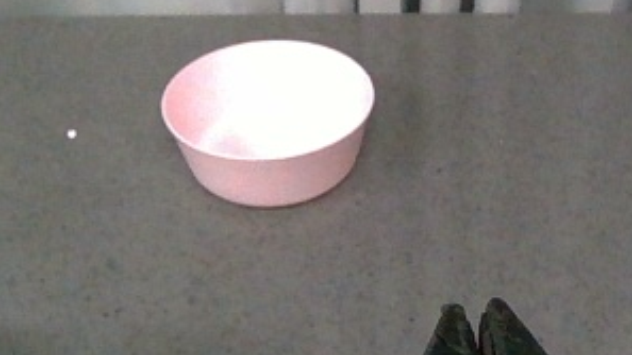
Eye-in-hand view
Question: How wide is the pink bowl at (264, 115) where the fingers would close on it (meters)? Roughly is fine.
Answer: Approximately 0.11 m.

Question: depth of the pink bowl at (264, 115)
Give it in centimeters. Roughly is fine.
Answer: Approximately 53 cm.

